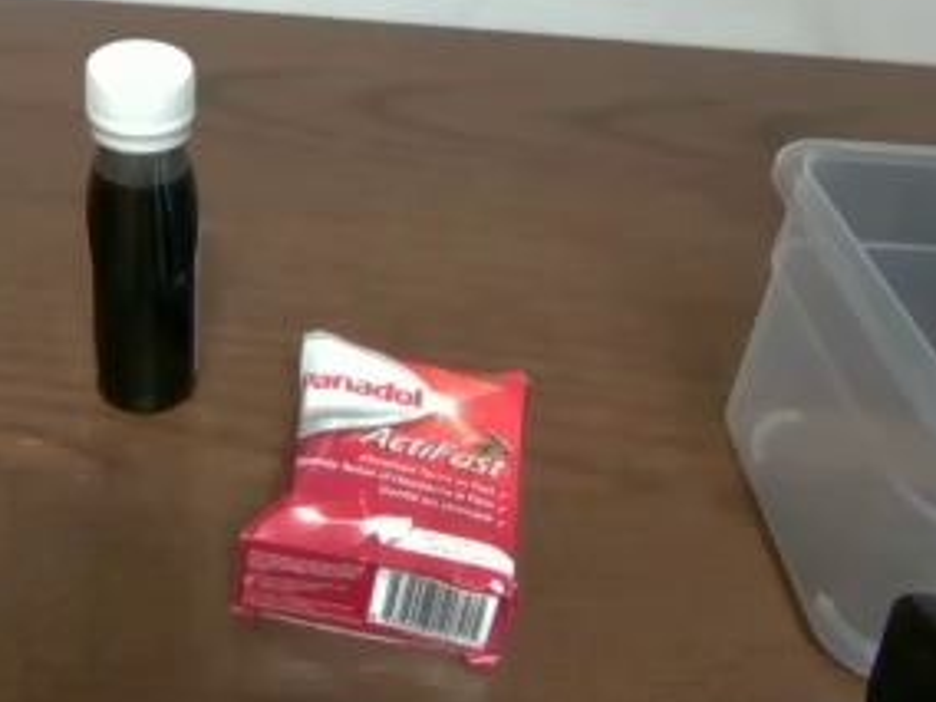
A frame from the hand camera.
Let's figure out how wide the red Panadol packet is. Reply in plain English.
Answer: That'd be about 2.3 in.
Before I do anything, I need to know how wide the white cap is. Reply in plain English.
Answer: The white cap: about 1.1 in.
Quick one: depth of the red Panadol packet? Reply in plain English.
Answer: Roughly 10.8 in.
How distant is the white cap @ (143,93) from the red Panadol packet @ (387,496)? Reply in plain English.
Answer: About 4.8 in, straight-line.
